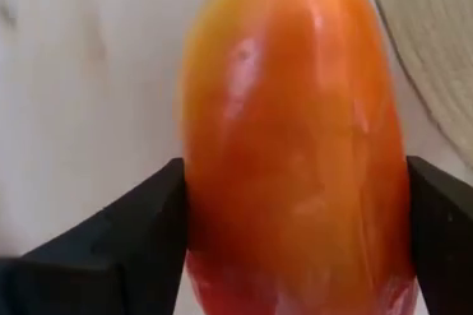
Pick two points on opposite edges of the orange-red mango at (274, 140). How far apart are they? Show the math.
True span ≈ 4.8 cm
Opposite edges: (184, 143), (402, 137)
Apparent span = √((402 - 184)² + (143 - 137)²) = 218 px
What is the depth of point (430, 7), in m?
0.141
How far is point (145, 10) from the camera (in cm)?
14.4
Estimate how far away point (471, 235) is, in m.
0.070
